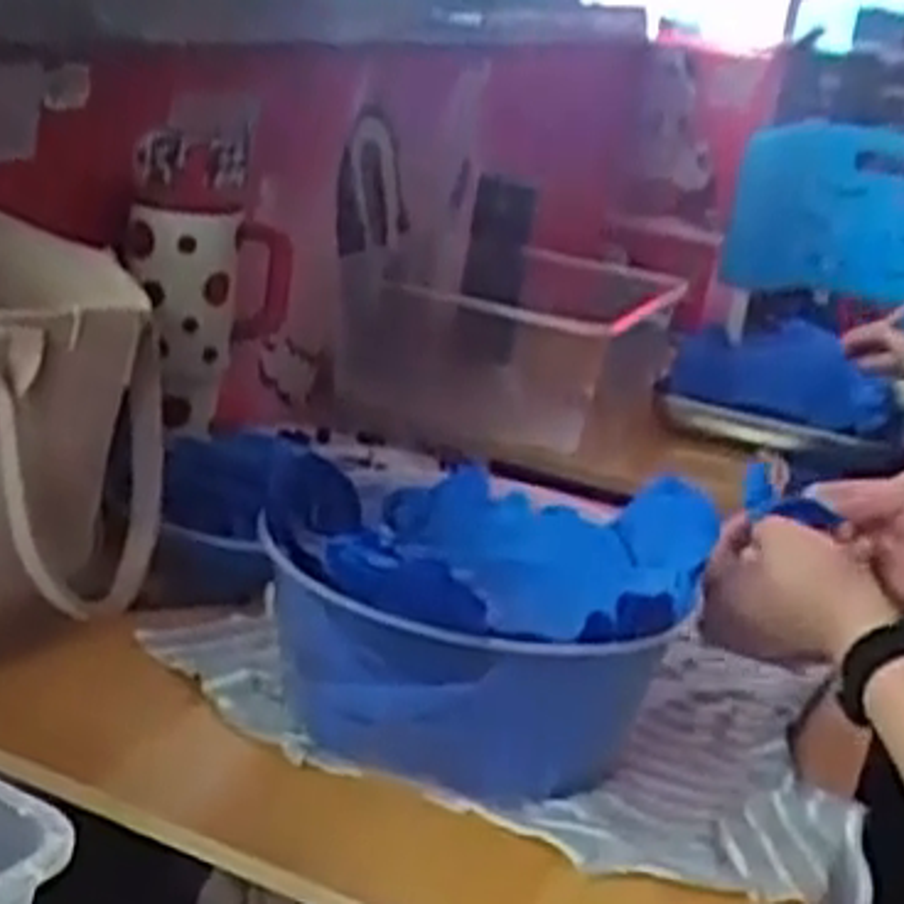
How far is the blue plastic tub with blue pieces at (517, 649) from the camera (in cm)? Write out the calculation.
Endpoints: (258, 535), (720, 535)
Actual size ≈ 24.6 cm
Size in pixels = 720 − 258 = 462 px
Focal length ≈ 1450 px
Depth = focal length × actual size ÷ size in pixels = 1450 × 24.6 ÷ 462 = 77.2 cm
